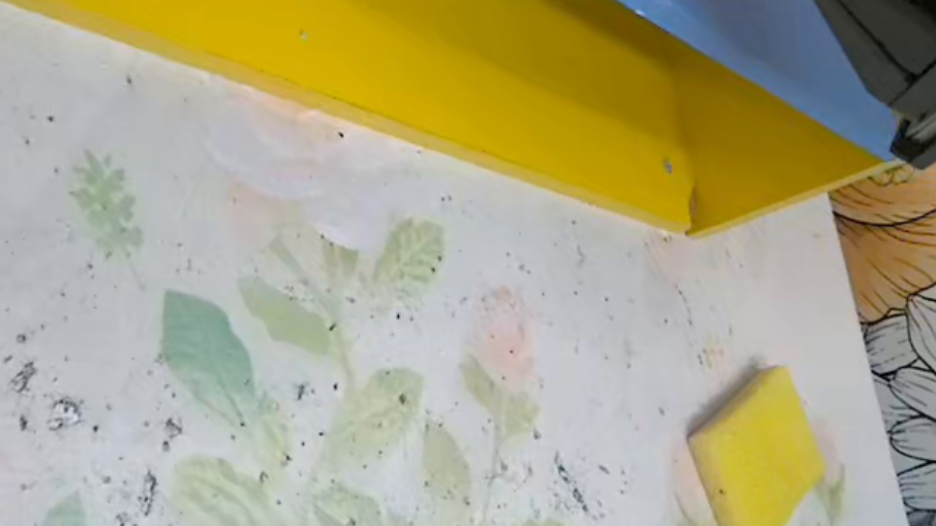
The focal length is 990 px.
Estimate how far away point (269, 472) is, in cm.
35.3
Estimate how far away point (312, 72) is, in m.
0.413
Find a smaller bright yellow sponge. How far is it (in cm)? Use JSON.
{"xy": [759, 462], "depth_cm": 57.9}
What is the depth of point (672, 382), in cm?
56.5
